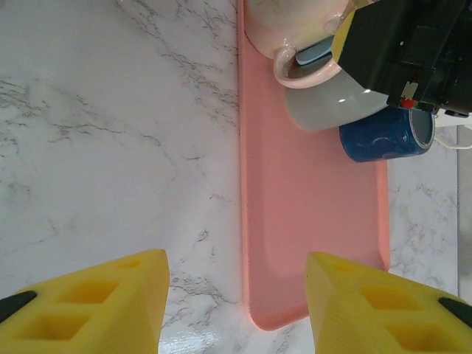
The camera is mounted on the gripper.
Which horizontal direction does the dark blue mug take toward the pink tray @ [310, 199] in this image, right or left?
left

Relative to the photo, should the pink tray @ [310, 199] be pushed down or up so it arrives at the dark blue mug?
up

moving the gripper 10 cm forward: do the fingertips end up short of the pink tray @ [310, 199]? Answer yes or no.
yes

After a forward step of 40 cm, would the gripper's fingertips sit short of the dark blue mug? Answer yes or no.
no

